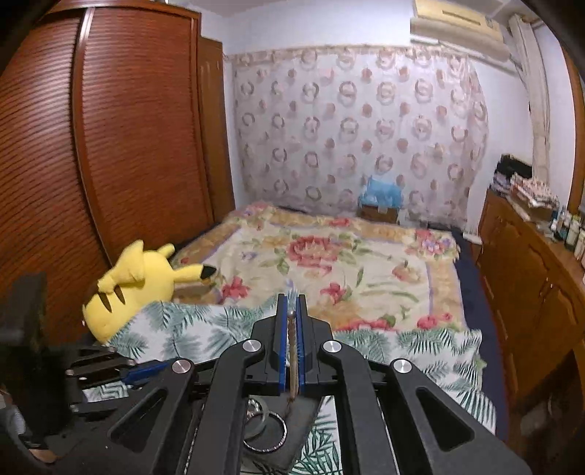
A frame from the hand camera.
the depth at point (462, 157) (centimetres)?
132.3cm
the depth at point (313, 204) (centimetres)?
211.1cm
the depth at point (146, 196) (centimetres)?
88.7cm
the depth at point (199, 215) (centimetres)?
126.1cm
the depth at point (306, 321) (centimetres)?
9.7cm
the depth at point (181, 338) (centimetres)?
34.8cm
